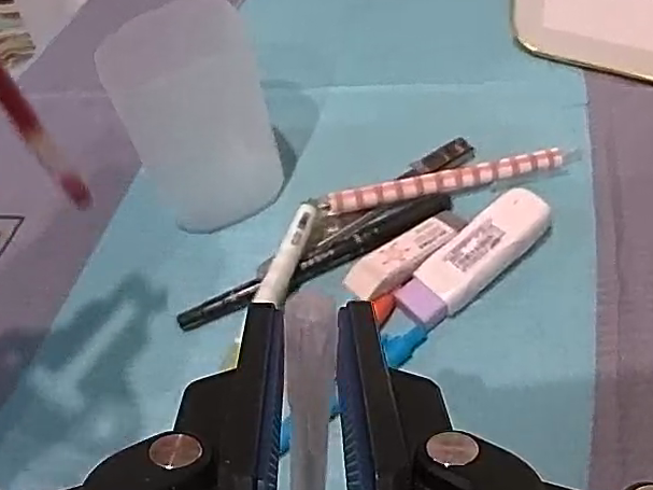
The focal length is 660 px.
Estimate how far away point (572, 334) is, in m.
0.25
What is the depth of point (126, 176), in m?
0.38
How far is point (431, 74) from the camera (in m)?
0.39
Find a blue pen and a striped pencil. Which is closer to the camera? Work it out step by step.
Blue pen: at (410, 345), depth ≈ 25.8 cm
Striped pencil: at (506, 169), depth ≈ 31.3 cm
Comparison: 25.8 < 31.3
Answer: blue pen
